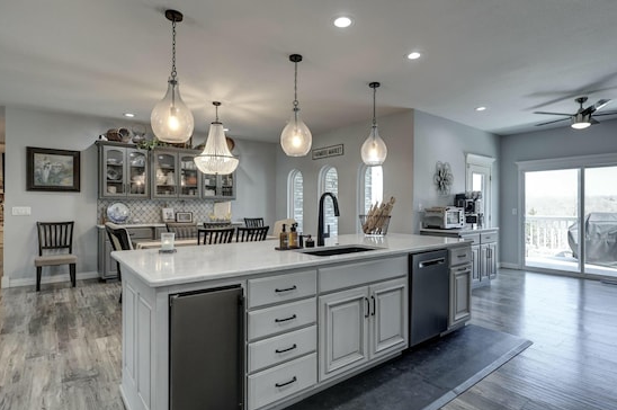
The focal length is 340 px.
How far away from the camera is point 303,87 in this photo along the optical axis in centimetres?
400

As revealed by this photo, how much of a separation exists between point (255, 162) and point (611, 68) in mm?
5947

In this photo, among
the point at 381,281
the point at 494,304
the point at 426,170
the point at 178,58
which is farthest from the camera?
the point at 426,170

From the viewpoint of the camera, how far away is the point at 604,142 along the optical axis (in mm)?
5544

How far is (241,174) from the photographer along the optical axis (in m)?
7.32

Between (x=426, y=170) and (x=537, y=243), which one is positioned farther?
(x=537, y=243)

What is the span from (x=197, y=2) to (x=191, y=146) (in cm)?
434

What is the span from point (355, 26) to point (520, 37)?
139 cm

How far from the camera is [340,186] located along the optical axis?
20.4 ft

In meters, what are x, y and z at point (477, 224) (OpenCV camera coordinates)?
(2.88, 0.33, 5.66)

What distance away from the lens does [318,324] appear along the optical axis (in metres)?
2.12

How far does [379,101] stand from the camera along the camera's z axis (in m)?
4.59

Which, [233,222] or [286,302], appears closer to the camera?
[286,302]

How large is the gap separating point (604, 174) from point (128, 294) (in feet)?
23.3

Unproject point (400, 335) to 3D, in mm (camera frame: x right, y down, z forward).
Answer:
(732, 1035, 2668)

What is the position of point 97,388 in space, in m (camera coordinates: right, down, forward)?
(-1.46, 1.26, 2.34)

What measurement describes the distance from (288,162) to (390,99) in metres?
3.37

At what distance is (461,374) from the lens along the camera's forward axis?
251cm

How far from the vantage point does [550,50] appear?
296 cm

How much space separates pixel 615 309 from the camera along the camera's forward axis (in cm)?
403

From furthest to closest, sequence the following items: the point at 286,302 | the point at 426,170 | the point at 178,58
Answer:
the point at 426,170 → the point at 178,58 → the point at 286,302

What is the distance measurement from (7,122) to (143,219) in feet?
7.71

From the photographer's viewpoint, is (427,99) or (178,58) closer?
(178,58)
